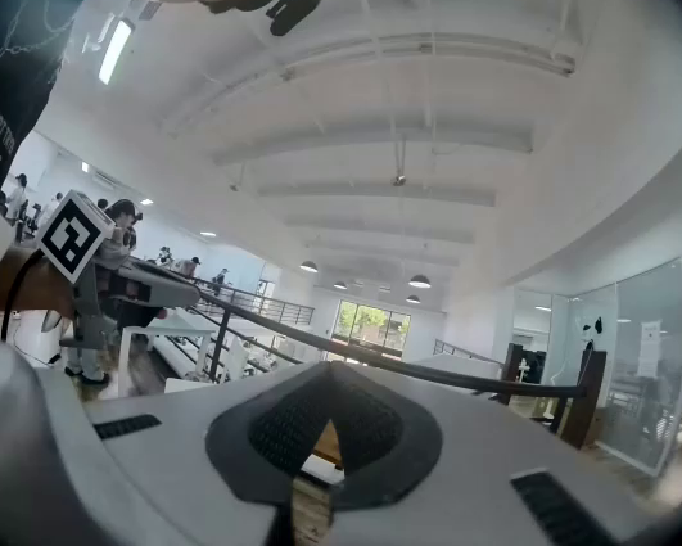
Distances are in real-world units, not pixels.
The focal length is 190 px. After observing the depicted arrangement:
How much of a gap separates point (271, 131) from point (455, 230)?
4.731 meters

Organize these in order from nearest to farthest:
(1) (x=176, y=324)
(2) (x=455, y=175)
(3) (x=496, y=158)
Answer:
(1) (x=176, y=324)
(3) (x=496, y=158)
(2) (x=455, y=175)

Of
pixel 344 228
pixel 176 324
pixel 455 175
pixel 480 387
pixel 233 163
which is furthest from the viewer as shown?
pixel 344 228

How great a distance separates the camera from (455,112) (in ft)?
5.867

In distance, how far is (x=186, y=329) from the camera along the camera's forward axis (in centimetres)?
131.7

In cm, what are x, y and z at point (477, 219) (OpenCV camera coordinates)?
(307.0, -118.5, 379.6)

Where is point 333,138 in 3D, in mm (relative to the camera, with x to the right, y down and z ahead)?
(-101, -2100, 2638)

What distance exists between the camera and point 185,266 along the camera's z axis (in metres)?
4.647

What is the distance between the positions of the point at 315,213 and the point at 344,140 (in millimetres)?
3175

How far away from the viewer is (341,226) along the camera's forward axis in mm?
5514

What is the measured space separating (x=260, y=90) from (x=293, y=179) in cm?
229.3

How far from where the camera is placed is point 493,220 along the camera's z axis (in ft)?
10.293

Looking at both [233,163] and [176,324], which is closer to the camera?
[176,324]

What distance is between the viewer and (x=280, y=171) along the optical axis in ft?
13.114

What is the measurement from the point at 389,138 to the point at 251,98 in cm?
217.3

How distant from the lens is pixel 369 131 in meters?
2.425

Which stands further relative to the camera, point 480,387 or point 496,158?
point 496,158

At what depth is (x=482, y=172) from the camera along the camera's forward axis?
259.4 cm

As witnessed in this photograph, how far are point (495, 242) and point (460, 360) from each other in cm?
225.1

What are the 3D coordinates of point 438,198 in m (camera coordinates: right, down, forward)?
(1.918, -1.439, 3.438)

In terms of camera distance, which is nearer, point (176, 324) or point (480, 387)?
point (480, 387)

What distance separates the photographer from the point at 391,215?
4767mm

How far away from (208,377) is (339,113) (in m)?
3.685
